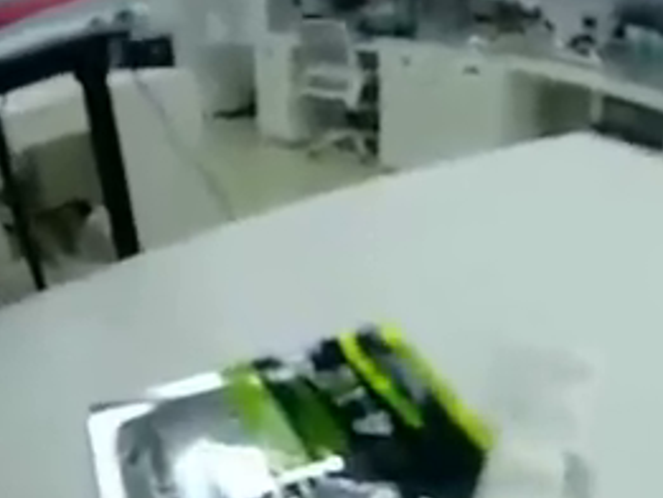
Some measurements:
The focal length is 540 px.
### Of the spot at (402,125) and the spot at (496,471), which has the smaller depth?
When the spot at (402,125) and the spot at (496,471) are compared by distance to the camera, the closer is the spot at (496,471).

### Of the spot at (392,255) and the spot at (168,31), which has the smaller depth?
When the spot at (392,255) and the spot at (168,31) are compared by distance to the camera, the closer is the spot at (392,255).

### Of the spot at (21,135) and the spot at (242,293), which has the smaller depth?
When the spot at (21,135) and the spot at (242,293) are compared by distance to the camera, the closer is the spot at (242,293).

